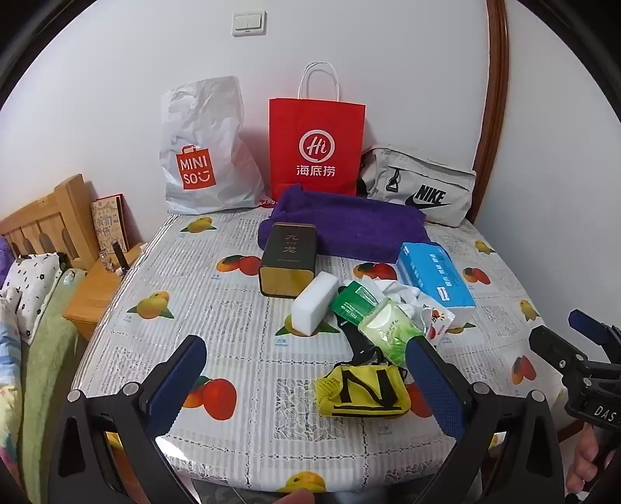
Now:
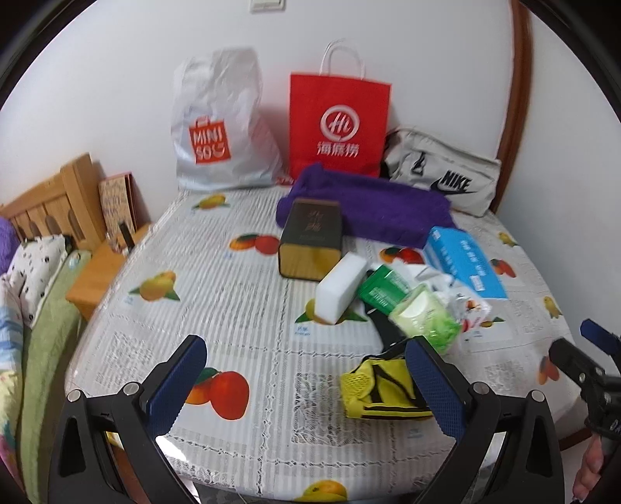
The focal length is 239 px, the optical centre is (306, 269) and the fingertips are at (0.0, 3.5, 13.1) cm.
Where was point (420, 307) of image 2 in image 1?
[385, 318]
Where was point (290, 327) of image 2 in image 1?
[271, 339]
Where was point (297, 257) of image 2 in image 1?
[276, 276]
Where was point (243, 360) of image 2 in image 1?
[231, 369]
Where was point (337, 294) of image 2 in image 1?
[310, 310]
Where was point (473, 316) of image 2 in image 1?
[438, 325]
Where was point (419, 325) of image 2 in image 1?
[383, 334]
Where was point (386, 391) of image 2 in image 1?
[354, 393]
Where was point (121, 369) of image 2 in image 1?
[123, 380]
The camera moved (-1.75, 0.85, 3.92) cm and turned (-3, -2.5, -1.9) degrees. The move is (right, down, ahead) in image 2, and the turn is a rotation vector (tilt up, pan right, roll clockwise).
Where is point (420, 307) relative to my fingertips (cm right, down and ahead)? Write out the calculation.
Same point in image 1: (385, 318)
Lens distortion: too large to triangulate
Estimated depth: about 23.6 cm
Right of the camera: about 12.4 cm
Down from the camera: about 4.1 cm
Offset = (right, down, depth) - fingertips = (12.4, 4.1, 23.6) - (0.0, 3.5, 13.1) = (12.4, 0.6, 10.5) cm
Between the fingers? no
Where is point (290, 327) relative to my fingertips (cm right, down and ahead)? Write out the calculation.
Same point in image 1: (271, 339)
Lens distortion: too large to triangulate
Estimated depth: about 27.3 cm
Right of the camera: about -1.9 cm
Down from the camera: about 6.8 cm
Offset = (right, down, depth) - fingertips = (-1.9, 6.8, 27.3) - (0.0, 3.5, 13.1) = (-1.9, 3.3, 14.2) cm
Between the fingers? no
